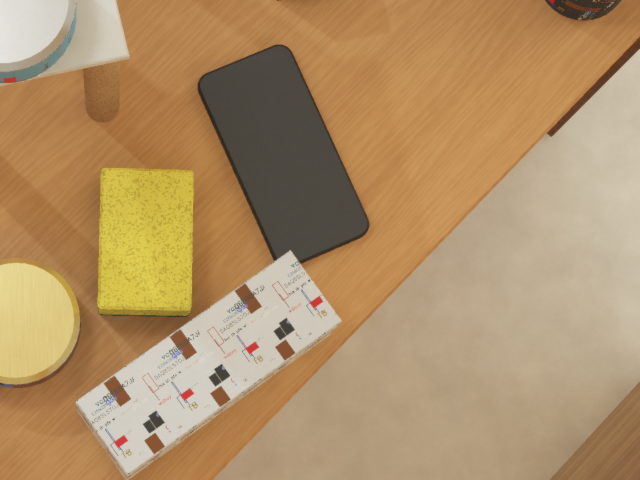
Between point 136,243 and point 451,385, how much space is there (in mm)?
957

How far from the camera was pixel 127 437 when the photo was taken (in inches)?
49.10

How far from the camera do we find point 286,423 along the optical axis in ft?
7.196

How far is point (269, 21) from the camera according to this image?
1.390 meters

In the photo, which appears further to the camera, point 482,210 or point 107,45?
point 482,210

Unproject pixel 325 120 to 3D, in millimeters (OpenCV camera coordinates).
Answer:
(4, -84, 1383)

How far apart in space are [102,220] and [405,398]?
947 mm

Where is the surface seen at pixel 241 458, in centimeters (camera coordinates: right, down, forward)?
(-8.8, 24.4, 218.2)

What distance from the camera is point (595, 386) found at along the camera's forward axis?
2.237 m

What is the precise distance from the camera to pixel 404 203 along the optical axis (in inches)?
54.27

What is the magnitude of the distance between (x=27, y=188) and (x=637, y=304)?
1075 mm

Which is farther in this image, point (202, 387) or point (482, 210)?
point (482, 210)

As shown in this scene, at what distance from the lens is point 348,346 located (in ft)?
7.268

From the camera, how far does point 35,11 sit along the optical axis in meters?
1.128

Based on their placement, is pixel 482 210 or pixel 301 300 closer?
pixel 301 300

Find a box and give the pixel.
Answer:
[207,365]

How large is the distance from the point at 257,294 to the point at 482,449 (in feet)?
3.240

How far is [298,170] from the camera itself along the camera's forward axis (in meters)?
1.366
